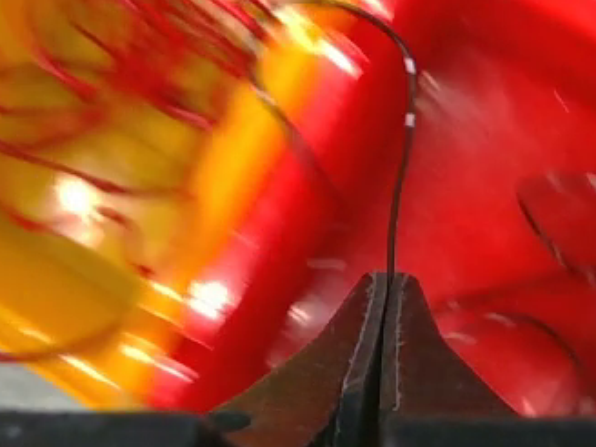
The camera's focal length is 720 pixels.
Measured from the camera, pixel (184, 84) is 254 mm away.
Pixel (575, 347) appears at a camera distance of 231 mm.
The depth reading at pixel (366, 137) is 208 mm.
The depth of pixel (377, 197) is 242 mm.
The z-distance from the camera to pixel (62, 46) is 256 mm.
